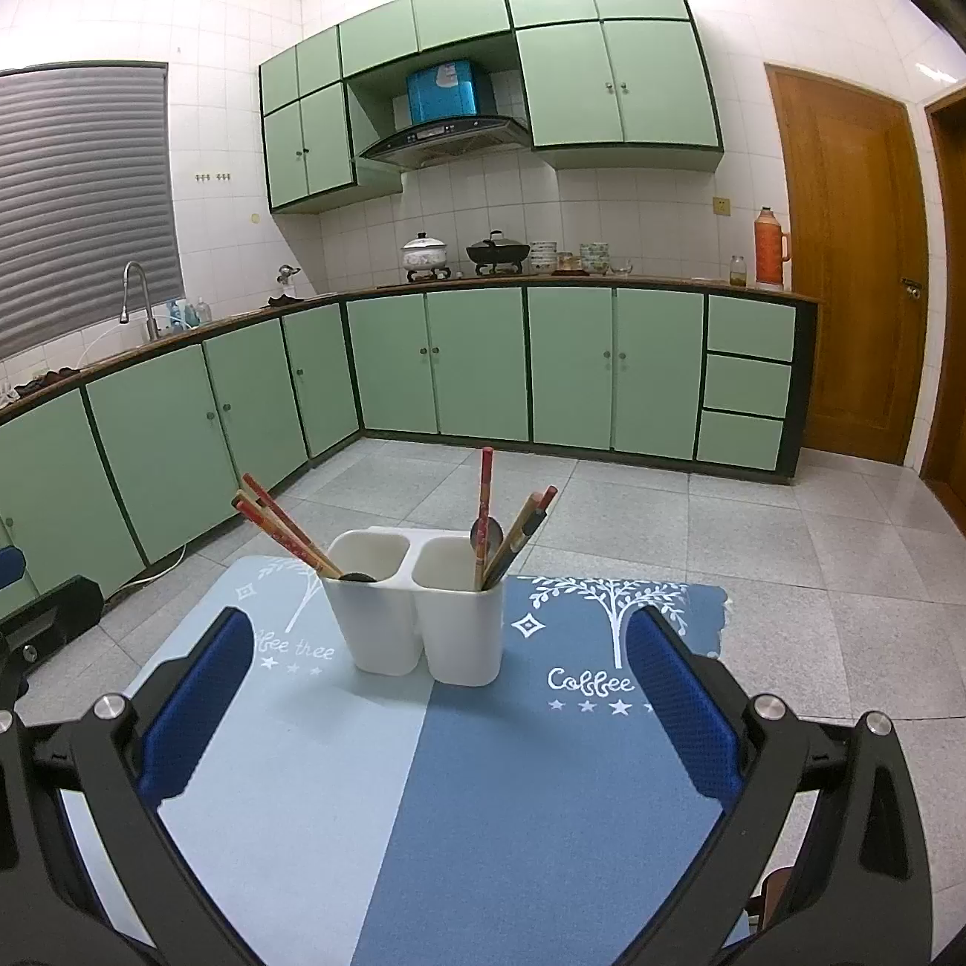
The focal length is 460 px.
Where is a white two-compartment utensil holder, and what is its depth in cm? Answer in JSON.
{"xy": [420, 605], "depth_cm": 34.4}
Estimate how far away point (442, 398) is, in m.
2.15
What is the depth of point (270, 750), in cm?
33.0
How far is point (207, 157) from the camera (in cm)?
169.7
